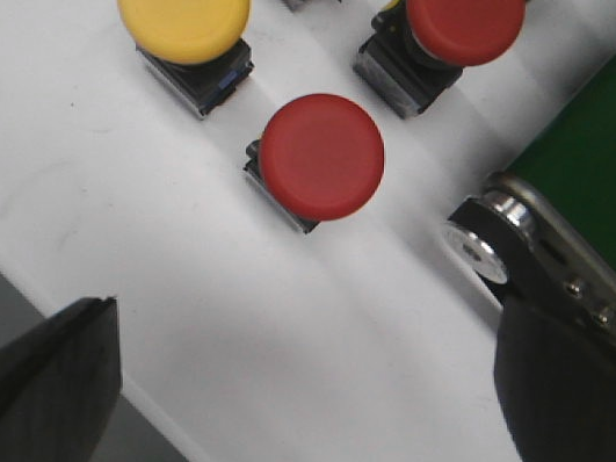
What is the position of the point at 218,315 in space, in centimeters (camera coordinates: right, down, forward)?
(-3.7, 3.5, 23.6)

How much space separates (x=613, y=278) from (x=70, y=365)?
164 millimetres

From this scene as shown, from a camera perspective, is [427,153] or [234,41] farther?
[427,153]

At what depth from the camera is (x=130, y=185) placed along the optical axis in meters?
0.23

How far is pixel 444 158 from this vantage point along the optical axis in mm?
251

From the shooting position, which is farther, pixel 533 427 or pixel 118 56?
pixel 118 56

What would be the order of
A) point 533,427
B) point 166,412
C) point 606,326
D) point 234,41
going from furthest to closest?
point 166,412 → point 606,326 → point 234,41 → point 533,427

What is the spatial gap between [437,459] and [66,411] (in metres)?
0.20

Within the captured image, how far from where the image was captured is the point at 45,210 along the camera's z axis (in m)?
0.23

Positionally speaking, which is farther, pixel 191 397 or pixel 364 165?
pixel 191 397

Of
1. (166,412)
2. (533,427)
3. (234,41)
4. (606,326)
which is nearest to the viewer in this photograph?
(533,427)

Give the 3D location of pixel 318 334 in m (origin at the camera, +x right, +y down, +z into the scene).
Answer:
(0.004, 0.044, 0.242)

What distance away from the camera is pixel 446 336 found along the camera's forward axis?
25.0 cm

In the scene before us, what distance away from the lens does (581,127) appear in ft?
0.61

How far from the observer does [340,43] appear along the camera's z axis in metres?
0.25

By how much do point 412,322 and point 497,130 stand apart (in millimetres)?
94

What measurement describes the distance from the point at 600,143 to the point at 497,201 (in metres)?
0.04

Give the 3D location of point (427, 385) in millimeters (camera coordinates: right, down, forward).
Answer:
(51, 66, 248)

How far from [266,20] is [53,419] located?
200mm

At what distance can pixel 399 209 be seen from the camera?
0.814 ft

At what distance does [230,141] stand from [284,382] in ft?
0.34

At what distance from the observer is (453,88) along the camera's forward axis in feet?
0.83

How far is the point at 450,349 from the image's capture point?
250mm
